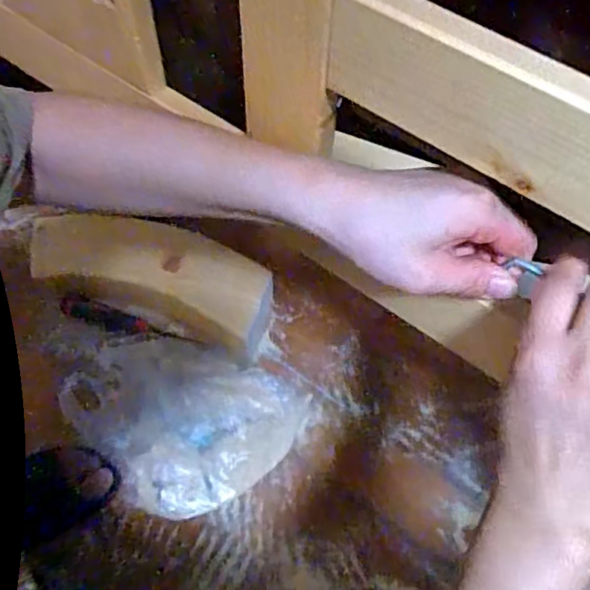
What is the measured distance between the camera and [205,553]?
66.8 centimetres

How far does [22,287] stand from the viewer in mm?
783

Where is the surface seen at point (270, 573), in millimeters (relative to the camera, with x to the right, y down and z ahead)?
(-28, 310, 662)

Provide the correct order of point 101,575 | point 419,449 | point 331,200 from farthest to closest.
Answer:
point 419,449, point 101,575, point 331,200

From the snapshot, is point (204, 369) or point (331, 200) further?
point (204, 369)

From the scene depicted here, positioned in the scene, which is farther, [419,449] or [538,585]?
[419,449]

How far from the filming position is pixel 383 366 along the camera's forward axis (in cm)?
77.7

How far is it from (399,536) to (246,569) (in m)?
0.178

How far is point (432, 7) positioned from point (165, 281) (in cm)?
57.4

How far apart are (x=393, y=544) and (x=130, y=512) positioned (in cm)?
30.5

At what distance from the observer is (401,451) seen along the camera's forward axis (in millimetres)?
733

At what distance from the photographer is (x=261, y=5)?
298 millimetres

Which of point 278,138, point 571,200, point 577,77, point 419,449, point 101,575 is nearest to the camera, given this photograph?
point 577,77

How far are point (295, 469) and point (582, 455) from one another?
48.3 cm

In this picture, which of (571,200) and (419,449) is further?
(419,449)

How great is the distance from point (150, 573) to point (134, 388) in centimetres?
21.5

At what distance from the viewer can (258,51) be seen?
31.9cm

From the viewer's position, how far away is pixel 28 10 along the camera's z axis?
47.0 cm

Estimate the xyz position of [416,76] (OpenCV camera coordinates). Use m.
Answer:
(0.055, -0.099, 0.270)

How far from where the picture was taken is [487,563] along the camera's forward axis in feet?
0.934

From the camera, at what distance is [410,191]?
1.000ft

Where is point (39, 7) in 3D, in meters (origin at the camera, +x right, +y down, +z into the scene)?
(-0.197, -0.221, 0.458)

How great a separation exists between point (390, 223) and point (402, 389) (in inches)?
19.48
